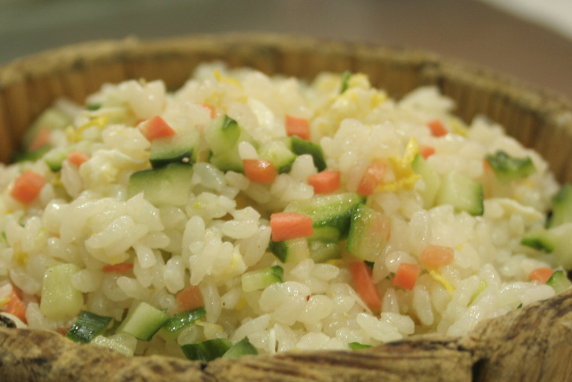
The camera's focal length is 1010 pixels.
For the diced cucumber @ x=328, y=214, the width is 1.0 cm.
The real-world length of the diced cucumber @ x=328, y=214 comes to approximately 1.8 cm.
The depth of the food in bucket is 22.8 cm.
